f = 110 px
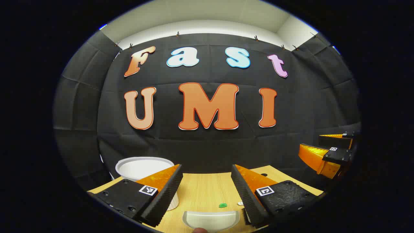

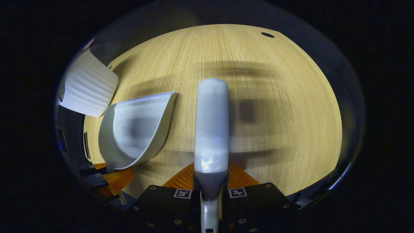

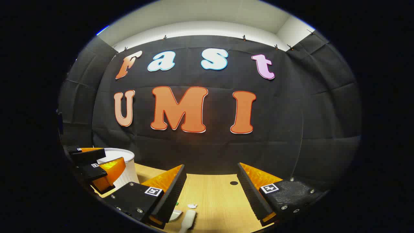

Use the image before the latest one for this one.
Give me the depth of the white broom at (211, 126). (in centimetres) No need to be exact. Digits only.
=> 11
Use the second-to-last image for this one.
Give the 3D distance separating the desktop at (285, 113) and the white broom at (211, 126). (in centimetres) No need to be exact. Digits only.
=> 13
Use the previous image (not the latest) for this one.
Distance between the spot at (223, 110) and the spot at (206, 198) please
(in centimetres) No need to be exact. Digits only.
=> 12
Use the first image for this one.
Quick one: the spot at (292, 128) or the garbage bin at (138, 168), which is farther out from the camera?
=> spot at (292, 128)
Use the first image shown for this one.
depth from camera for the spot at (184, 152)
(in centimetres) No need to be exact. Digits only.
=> 52
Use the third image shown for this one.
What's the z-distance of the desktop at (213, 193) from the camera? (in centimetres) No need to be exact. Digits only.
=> 43
